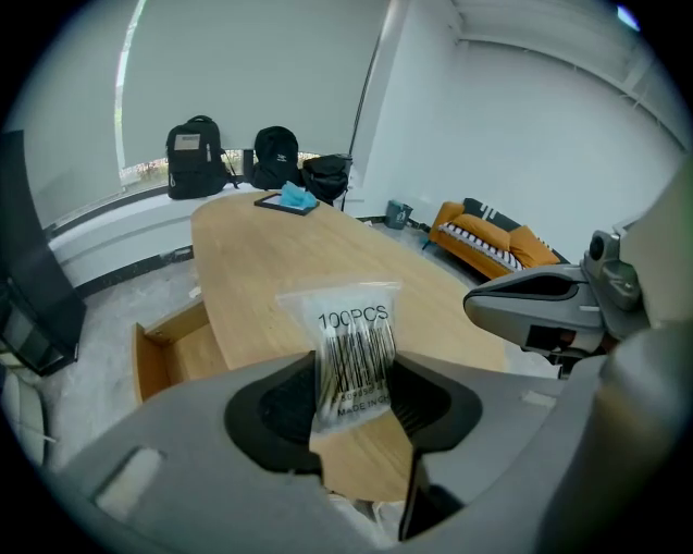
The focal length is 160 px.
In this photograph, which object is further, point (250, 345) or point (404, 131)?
point (404, 131)

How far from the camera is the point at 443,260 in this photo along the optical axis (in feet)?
5.158

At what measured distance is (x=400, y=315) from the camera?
10.91 inches

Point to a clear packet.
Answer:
[353, 324]

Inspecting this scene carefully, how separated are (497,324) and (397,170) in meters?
1.946

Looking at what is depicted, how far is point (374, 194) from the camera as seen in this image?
1599 mm

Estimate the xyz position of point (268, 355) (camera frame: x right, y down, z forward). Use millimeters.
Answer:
(-98, 98, 183)

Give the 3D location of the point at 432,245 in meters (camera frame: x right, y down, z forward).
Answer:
(1.025, -0.376, 1.803)

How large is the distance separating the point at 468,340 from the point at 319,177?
1230mm

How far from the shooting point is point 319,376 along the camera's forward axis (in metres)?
0.080

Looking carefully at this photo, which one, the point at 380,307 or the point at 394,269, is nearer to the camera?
the point at 380,307

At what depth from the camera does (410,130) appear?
4.193 feet

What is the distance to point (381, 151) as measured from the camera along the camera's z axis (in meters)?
1.285

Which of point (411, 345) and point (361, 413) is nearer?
point (361, 413)

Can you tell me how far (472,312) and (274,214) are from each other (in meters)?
0.562

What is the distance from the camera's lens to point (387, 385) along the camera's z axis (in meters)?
0.083

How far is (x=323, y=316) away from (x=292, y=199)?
58.3cm

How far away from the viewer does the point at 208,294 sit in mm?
224
